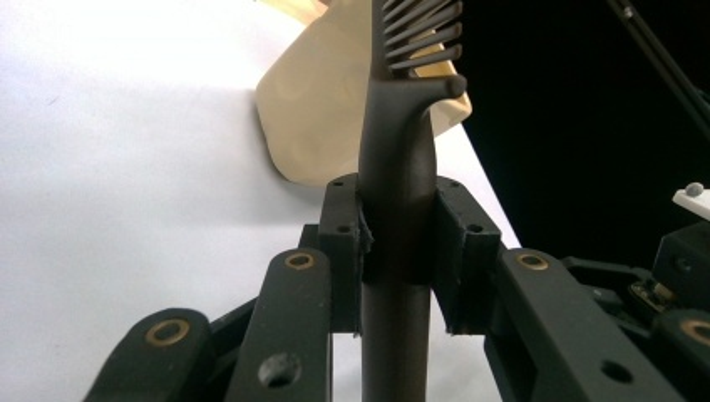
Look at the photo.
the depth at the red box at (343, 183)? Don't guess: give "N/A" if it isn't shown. N/A
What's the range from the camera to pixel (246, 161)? 22.7 cm
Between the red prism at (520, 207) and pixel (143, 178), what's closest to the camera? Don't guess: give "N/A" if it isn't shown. N/A
